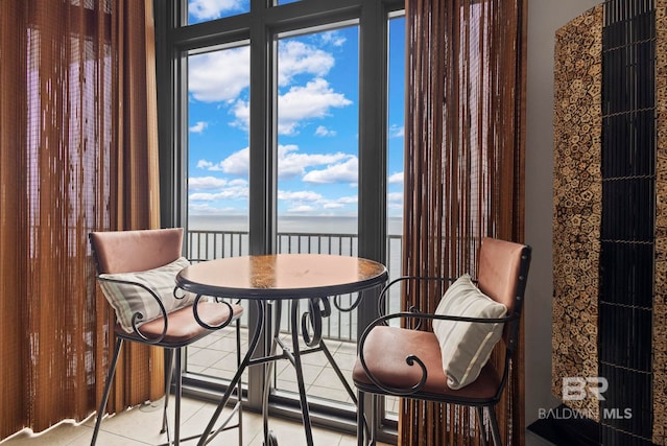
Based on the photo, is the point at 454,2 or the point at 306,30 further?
the point at 306,30

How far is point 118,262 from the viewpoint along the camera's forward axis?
5.21 ft

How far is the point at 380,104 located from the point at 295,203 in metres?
1.21

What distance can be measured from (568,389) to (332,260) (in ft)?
3.63

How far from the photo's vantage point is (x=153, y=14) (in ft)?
7.34

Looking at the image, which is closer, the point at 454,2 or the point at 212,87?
the point at 454,2

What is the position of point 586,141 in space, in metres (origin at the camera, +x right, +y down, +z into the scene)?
(0.98, -0.32, 1.27)

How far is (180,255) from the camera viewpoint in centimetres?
192

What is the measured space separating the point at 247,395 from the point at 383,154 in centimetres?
173

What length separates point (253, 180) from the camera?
2068 mm

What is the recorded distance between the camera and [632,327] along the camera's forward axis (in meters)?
1.16

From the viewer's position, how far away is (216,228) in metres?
4.14

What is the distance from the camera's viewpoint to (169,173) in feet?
7.47

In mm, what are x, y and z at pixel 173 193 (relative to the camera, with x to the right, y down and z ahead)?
(-1123, -206, 2293)

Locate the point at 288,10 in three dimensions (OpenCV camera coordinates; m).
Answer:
(-0.27, -1.27, 1.95)

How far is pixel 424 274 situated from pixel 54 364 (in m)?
2.20

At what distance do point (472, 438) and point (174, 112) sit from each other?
2661 mm

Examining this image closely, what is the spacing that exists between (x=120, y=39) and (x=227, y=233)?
2432mm

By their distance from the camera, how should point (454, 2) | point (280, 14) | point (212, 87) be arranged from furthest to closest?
point (212, 87), point (280, 14), point (454, 2)

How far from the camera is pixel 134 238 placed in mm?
1699

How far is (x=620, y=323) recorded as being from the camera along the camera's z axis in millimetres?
1190

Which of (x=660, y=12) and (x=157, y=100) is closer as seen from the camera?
(x=660, y=12)

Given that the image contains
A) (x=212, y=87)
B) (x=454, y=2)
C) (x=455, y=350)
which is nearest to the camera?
(x=455, y=350)
